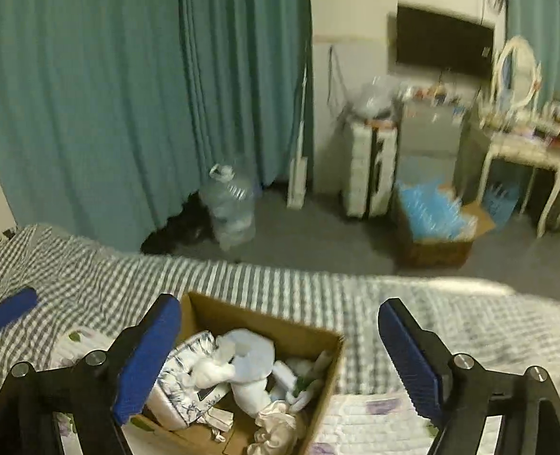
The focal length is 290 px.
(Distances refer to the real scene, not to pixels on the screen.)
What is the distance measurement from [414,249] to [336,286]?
3.299 feet

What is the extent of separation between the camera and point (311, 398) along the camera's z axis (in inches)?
12.10

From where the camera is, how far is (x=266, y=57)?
174.6cm

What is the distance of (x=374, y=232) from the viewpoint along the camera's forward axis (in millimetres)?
1742

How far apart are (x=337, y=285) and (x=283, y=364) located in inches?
7.76

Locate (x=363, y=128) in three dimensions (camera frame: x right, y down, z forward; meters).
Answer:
(0.452, -0.534, 1.481)

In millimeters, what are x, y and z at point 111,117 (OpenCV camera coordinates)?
(-819, -531, 1187)

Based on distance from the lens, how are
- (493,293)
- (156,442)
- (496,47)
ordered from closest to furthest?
1. (156,442)
2. (493,293)
3. (496,47)

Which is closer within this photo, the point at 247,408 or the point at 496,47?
the point at 247,408

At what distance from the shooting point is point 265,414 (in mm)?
285

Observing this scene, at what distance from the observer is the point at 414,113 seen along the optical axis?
140.5 centimetres

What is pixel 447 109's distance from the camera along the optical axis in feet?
4.48

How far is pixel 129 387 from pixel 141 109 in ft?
5.50

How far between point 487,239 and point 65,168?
91.07 inches

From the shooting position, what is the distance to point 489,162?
139.6 centimetres

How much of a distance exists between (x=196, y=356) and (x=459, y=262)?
58.67 inches

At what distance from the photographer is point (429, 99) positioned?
142.7 cm

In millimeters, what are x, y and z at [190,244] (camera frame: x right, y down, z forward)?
(-541, 104, 1716)

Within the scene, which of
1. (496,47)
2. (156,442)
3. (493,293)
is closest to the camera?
(156,442)

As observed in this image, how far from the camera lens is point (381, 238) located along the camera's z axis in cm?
169.0

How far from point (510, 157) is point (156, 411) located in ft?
6.48

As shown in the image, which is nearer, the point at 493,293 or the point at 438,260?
the point at 493,293

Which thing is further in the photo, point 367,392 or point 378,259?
point 378,259
